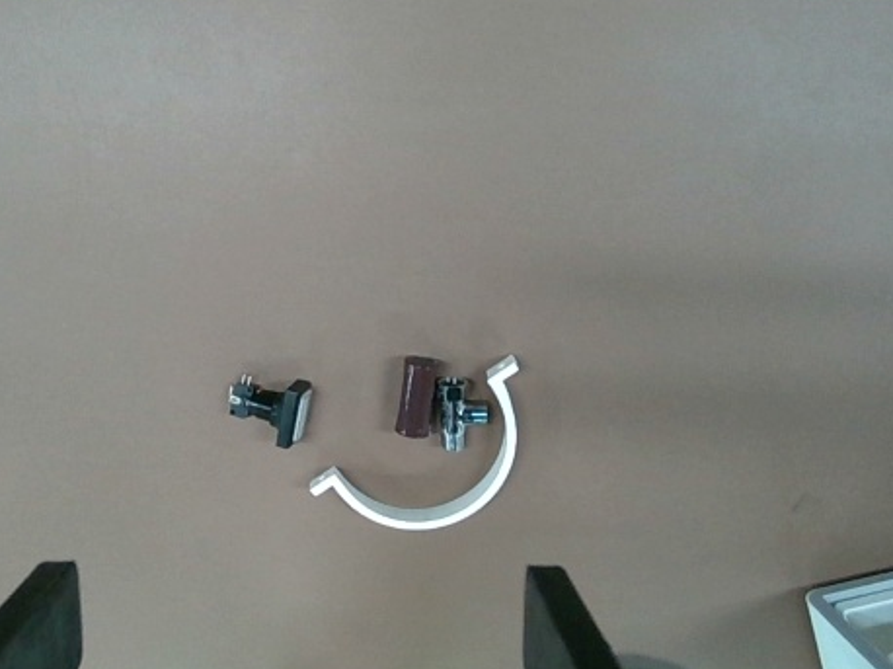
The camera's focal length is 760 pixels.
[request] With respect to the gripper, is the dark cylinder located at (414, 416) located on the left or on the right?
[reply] right
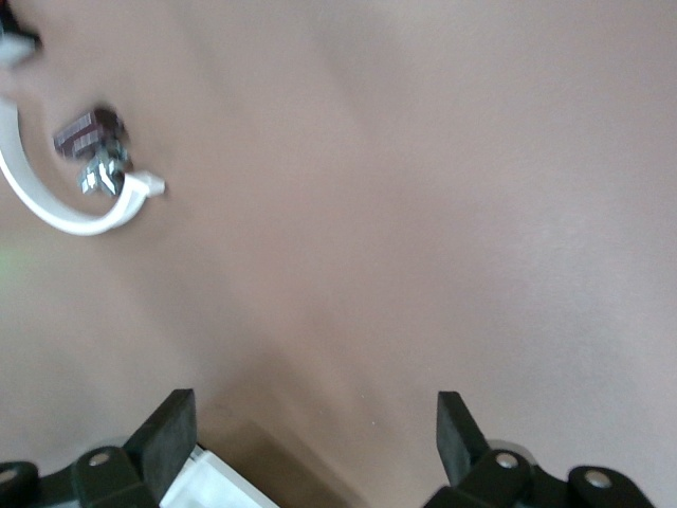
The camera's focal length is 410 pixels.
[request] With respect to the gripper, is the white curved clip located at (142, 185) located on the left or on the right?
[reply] left
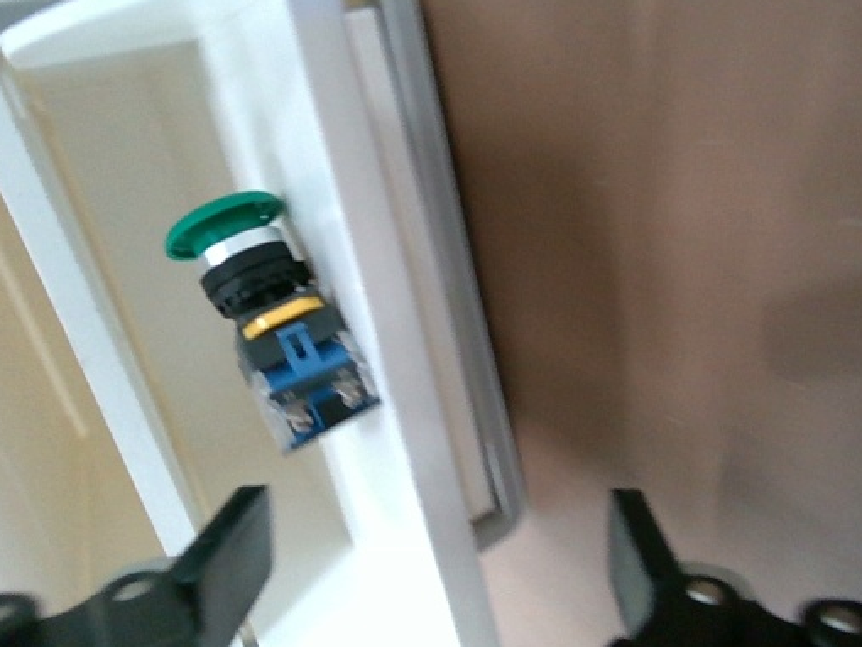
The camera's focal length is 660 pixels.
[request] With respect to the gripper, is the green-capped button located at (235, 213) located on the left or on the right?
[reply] left
